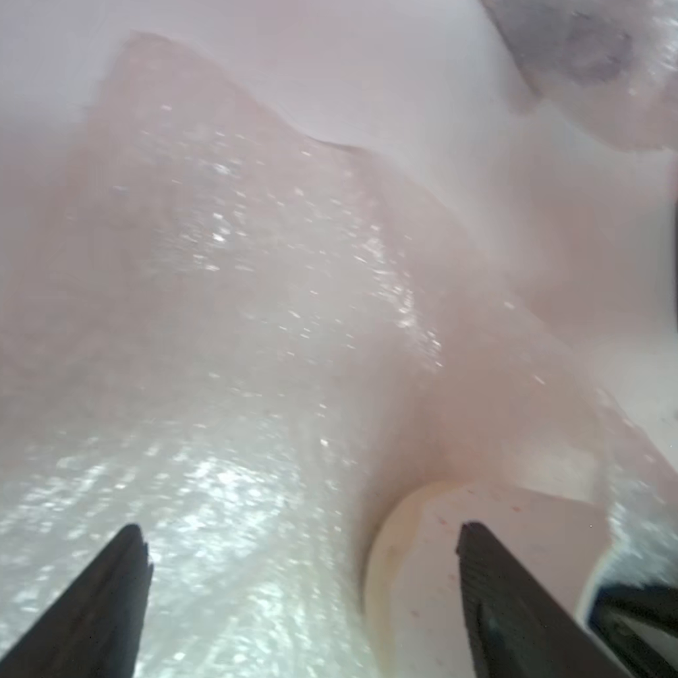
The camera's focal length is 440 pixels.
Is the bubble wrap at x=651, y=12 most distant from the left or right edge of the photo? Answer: left
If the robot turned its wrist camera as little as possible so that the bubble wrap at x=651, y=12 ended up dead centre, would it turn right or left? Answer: right
